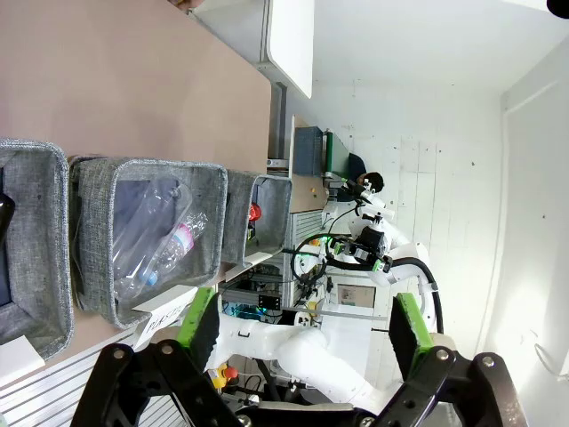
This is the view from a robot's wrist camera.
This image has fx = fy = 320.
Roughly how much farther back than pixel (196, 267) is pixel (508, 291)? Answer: 1.93 meters
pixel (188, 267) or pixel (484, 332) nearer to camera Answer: pixel (188, 267)
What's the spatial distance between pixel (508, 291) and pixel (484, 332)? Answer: 0.69 meters
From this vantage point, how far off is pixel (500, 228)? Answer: 2.86 meters
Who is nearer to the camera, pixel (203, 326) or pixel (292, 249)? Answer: pixel (203, 326)
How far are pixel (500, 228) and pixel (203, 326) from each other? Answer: 3.58 meters
